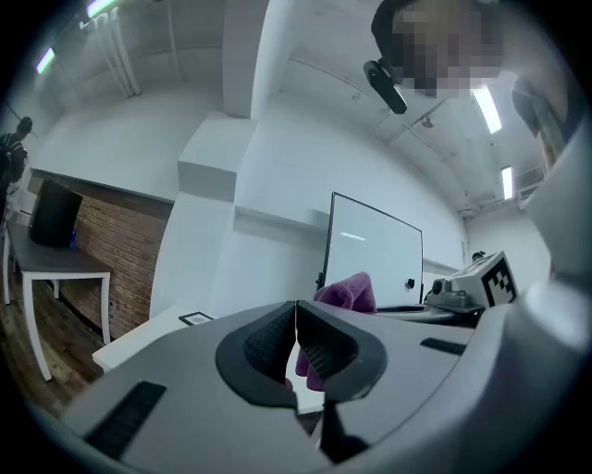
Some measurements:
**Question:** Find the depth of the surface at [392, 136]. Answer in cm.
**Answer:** 155.9

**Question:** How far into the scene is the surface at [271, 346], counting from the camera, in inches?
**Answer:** 2.9

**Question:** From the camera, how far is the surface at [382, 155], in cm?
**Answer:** 156.7

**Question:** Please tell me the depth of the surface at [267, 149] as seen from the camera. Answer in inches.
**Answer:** 41.7

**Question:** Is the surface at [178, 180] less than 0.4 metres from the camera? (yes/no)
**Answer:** No.

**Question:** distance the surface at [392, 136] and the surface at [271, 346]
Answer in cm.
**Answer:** 257.6

